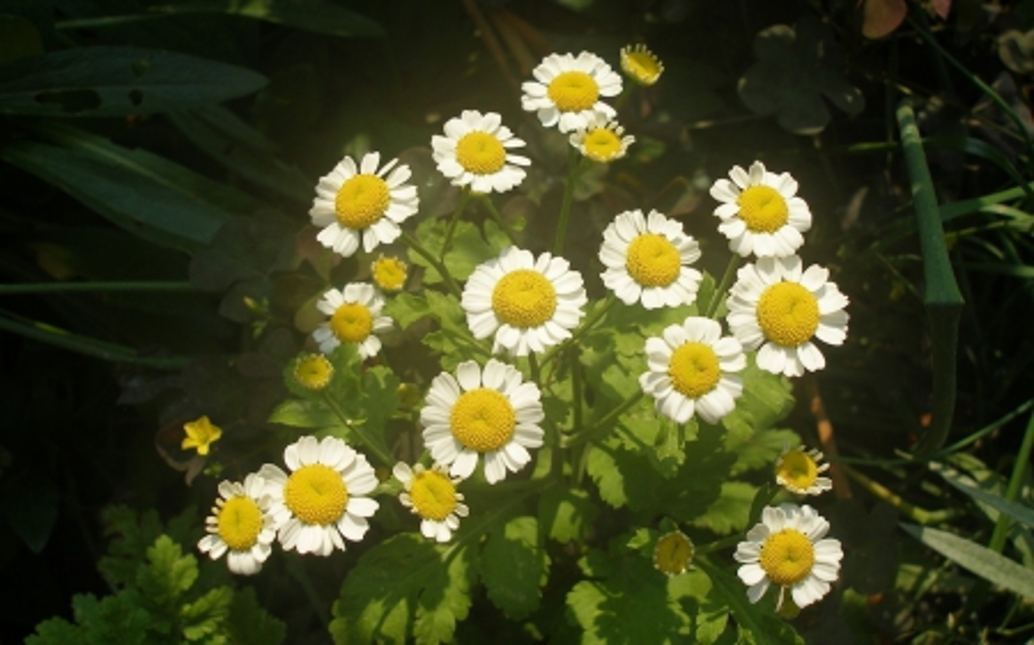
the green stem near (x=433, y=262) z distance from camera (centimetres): 25
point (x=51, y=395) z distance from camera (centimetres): 31
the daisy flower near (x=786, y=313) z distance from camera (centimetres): 23
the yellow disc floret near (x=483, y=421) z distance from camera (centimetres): 23
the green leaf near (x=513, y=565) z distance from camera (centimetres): 25
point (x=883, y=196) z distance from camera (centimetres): 30
